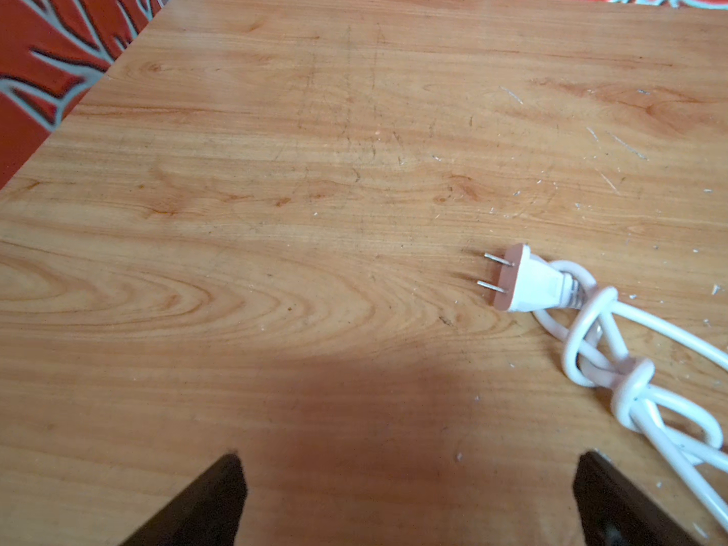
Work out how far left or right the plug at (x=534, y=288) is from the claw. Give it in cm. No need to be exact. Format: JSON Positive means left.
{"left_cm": -6}

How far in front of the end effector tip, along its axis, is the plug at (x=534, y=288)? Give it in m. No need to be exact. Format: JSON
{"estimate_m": 0.08}

